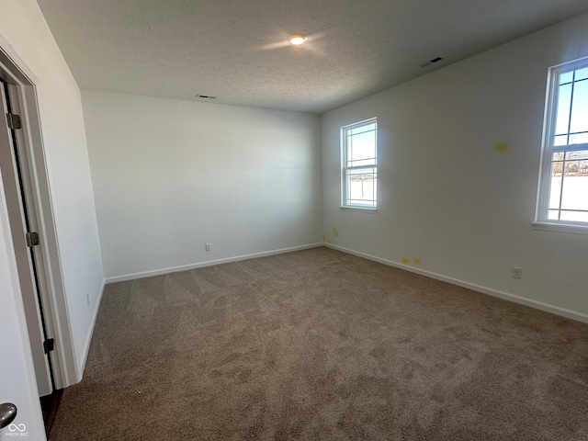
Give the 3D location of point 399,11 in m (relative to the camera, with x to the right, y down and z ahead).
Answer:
(0.81, -1.62, 2.17)

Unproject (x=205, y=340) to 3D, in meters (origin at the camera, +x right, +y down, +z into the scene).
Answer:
(-0.77, 1.05, 2.45)

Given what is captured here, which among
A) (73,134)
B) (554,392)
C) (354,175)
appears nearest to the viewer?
(554,392)

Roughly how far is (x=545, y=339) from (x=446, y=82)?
2.81m

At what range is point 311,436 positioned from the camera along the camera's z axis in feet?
4.88

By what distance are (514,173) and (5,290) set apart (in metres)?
3.71

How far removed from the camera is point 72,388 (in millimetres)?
1914

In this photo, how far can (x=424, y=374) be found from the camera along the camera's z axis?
76.2 inches

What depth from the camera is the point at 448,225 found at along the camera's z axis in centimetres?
349

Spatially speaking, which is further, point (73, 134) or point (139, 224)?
point (139, 224)

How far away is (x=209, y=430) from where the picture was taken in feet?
5.08

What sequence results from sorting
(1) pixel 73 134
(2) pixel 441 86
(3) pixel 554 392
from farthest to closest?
(2) pixel 441 86 > (1) pixel 73 134 > (3) pixel 554 392

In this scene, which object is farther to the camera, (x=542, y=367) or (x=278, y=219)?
(x=278, y=219)

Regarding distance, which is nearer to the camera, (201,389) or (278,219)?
(201,389)

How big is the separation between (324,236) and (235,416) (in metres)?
4.33

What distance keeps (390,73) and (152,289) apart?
4053mm

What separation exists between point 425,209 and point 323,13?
2626 mm

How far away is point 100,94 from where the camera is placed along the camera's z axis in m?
3.69

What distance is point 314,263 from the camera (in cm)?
457

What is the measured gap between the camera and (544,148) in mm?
2670

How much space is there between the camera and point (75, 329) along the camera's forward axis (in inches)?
81.5

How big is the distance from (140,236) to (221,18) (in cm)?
312

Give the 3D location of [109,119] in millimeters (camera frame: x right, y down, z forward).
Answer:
(-2474, -1351, 3764)
